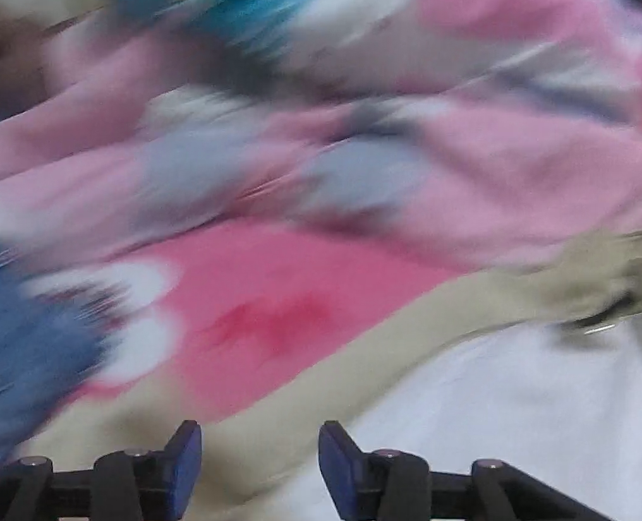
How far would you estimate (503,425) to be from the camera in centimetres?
32.0

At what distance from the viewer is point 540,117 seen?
2.078ft

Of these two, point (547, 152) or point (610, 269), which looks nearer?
point (610, 269)

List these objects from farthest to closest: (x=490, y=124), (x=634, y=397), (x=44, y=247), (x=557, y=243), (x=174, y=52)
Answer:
(x=174, y=52)
(x=490, y=124)
(x=557, y=243)
(x=44, y=247)
(x=634, y=397)

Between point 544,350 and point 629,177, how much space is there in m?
0.36

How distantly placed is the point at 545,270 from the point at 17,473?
551 mm

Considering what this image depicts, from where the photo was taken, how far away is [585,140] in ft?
1.95

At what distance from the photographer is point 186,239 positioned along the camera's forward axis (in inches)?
23.22

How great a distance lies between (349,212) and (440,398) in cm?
31.9

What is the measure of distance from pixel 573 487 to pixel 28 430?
0.41m

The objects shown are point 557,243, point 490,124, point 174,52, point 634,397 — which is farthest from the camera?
point 174,52

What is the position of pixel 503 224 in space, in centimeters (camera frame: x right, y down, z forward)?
(23.4, -5.1, 57.4)

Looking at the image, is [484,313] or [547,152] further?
[547,152]

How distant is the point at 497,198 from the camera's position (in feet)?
2.00

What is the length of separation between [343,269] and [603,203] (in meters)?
0.38

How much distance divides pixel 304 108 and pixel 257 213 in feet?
0.67

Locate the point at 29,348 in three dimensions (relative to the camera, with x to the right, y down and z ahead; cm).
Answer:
(-23.5, 6.7, 32.4)

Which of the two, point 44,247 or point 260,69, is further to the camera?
point 260,69

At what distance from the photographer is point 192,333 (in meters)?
0.42

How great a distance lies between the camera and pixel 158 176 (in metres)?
0.57

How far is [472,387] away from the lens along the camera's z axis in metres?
0.34

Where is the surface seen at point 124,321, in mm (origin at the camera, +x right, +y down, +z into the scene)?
(-192, 58, 433)

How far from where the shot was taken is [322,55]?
2.304 ft
